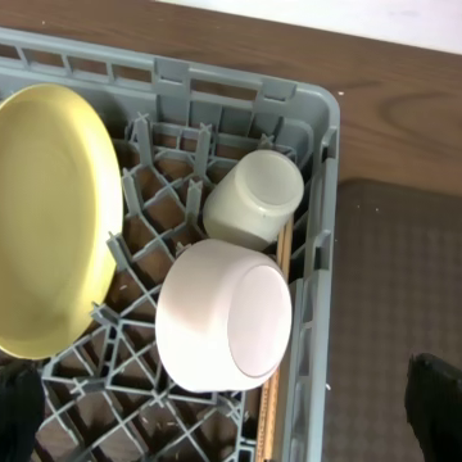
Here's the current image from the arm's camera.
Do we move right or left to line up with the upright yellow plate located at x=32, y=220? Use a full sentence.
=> To line up with the upright yellow plate located at x=32, y=220, the gripper must shift left.
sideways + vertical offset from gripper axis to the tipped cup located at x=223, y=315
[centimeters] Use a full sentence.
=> To center the tipped cup located at x=223, y=315 on the tool axis, the gripper moves 0.3 centimeters right and 9.5 centimeters down.
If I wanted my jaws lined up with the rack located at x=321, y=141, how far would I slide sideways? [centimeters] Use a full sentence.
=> The side-to-side move that centers the gripper on the rack located at x=321, y=141 is 8.8 centimeters right.
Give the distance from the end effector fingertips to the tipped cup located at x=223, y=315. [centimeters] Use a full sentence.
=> The tipped cup located at x=223, y=315 lies roughly 17.7 centimeters from the fingertips.
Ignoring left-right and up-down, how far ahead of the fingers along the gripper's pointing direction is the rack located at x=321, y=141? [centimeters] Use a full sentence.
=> Counting only the direction the gripper points, the rack located at x=321, y=141 is ahead of the jaw tips by 29.0 centimeters.
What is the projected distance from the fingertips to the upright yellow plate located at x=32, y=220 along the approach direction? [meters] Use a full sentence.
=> The approach depth from the fingertips to the upright yellow plate located at x=32, y=220 is about 0.195 meters.
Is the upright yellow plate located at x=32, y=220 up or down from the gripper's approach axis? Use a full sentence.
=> In the gripper's frame, the vertical direction toward the upright yellow plate located at x=32, y=220 is down.
